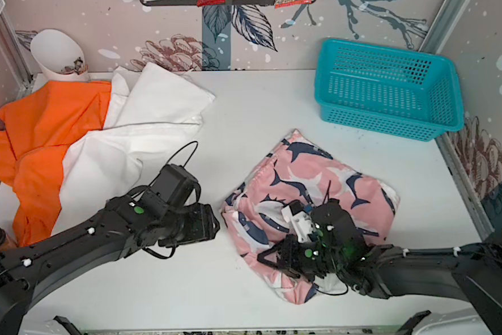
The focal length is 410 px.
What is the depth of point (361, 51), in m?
1.176
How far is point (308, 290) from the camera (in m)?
0.809
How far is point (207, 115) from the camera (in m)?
1.137
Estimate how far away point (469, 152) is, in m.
1.053
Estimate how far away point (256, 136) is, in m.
1.080
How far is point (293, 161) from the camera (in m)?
1.034
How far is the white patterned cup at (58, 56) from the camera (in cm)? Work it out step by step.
Real size ~ 12.1 cm
Opposite edges: (43, 72), (74, 41)
Size in the image = sqrt((74 - 43)**2 + (72 - 41)**2) = 44 px
Distance from the camera = focal length * real size / size in the image = 410 * 12.1 / 44 = 112.8 cm
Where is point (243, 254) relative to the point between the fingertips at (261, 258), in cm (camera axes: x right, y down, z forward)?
-3.7, -0.6, 0.3
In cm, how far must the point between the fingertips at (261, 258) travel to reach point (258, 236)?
6.3
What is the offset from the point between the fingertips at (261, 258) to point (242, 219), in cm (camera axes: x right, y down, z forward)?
-4.2, -9.0, -2.8
